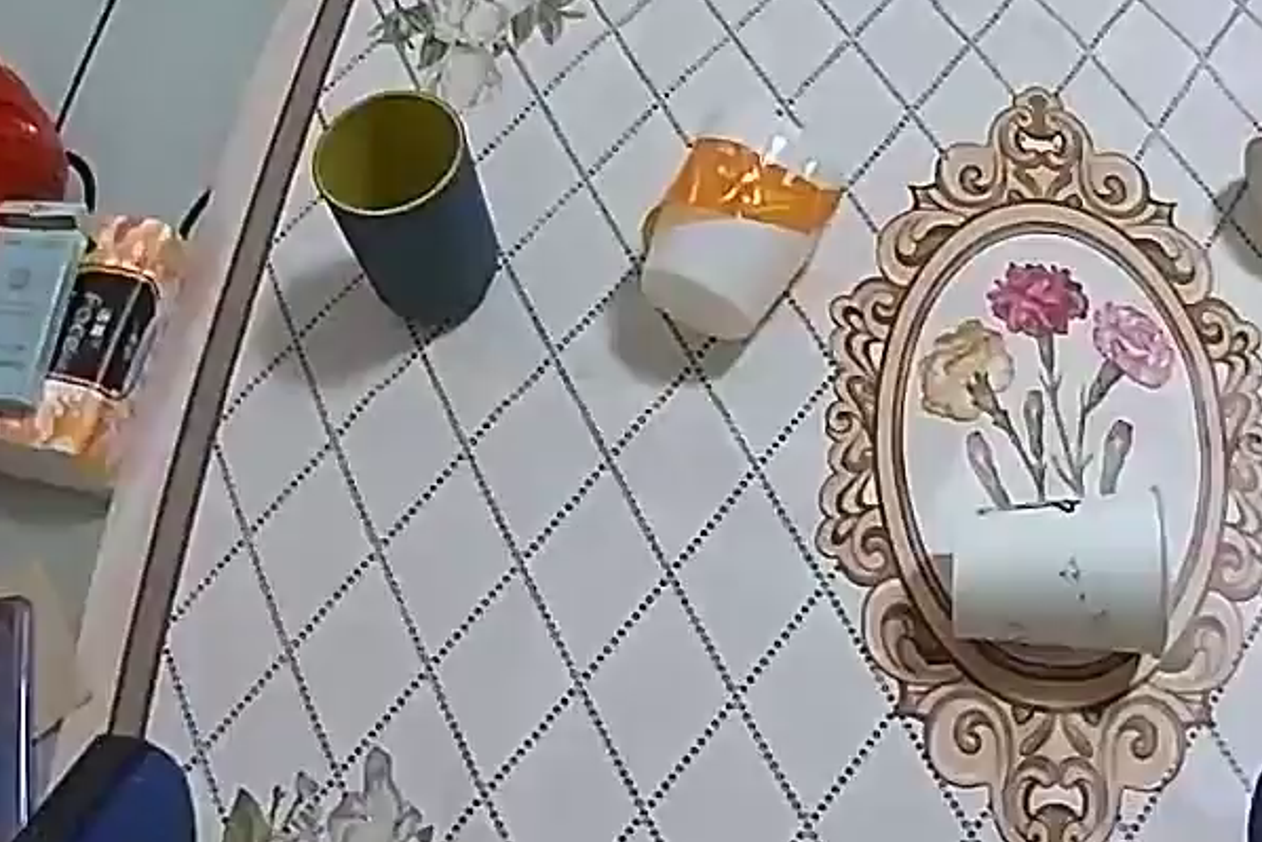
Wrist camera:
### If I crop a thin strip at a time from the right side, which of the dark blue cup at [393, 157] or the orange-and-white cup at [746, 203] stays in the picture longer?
The dark blue cup

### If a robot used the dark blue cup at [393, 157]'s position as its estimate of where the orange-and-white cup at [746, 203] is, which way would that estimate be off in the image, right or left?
Left

